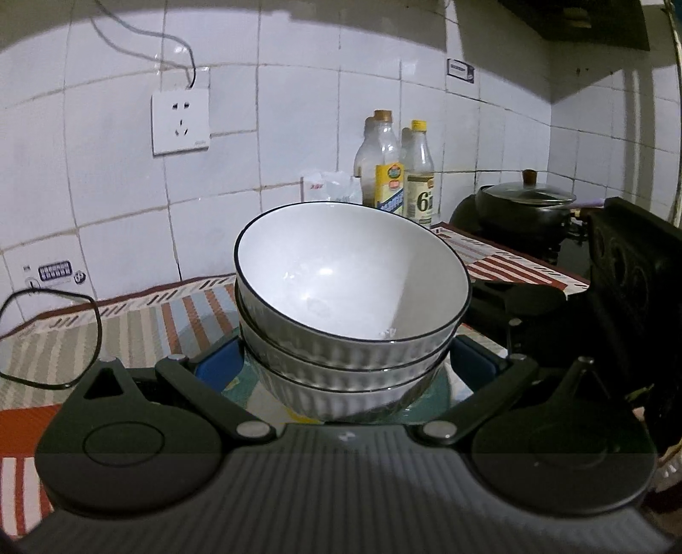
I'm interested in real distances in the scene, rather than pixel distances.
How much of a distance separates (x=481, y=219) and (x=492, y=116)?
0.342 meters

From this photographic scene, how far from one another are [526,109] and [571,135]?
0.979 feet

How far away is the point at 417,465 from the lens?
0.048 metres

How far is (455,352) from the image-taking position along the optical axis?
13.6cm

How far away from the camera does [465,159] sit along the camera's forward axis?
2.495 feet

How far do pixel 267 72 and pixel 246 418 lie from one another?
1.633ft

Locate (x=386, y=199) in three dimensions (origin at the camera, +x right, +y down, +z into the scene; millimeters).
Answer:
(77, -113, 563)

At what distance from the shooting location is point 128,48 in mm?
287

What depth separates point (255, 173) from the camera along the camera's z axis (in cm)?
47.8

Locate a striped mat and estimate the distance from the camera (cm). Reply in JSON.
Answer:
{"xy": [127, 323], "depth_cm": 34.9}

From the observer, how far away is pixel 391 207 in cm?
57.7

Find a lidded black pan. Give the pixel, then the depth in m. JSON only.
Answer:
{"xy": [526, 200], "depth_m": 0.608}

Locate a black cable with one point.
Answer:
(64, 336)

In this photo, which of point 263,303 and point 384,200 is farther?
point 384,200

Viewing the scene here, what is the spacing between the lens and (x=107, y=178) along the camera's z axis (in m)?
0.343

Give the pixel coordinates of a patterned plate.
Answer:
(458, 385)

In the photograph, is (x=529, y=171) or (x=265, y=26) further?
(x=529, y=171)

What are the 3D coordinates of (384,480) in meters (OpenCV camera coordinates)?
(0.007, 0.037, 0.045)

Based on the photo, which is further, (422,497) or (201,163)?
(201,163)

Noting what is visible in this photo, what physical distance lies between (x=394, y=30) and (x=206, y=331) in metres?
0.632

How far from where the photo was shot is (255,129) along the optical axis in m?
0.450
